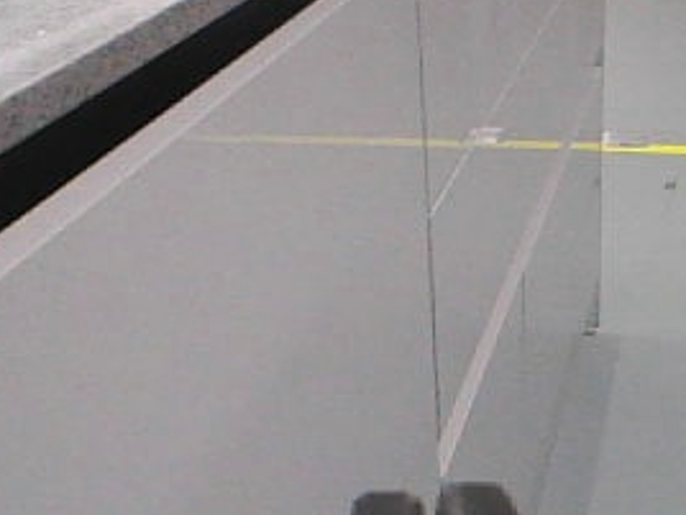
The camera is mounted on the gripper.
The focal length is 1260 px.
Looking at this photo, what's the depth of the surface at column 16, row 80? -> approx. 40.7cm
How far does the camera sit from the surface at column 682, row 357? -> approx. 199.1cm
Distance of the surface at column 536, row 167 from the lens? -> approx. 129.6cm
